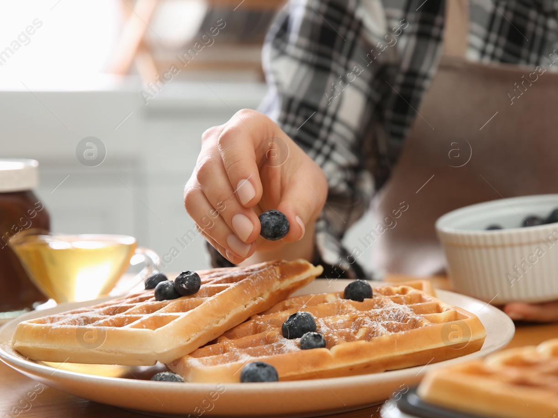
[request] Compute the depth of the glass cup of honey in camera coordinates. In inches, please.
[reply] 24.0 inches
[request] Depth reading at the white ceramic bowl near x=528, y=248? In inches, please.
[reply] 23.1 inches
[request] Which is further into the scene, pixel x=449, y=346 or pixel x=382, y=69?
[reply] pixel x=382, y=69
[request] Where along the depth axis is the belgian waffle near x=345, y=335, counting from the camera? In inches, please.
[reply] 18.8 inches
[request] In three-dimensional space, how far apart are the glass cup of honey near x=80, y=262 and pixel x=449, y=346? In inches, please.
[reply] 10.3 inches
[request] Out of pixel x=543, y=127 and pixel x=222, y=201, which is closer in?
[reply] pixel x=222, y=201
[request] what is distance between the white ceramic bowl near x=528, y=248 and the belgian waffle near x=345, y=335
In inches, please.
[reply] 6.3 inches
